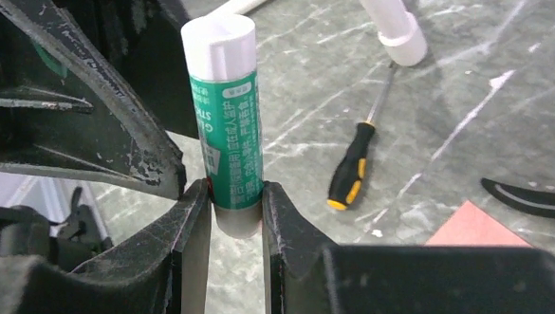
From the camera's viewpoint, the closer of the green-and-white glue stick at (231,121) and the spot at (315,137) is the green-and-white glue stick at (231,121).
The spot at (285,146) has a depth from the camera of 44.7cm.
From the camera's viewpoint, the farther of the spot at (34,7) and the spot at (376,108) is the spot at (376,108).
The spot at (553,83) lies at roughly 32.9cm from the camera.
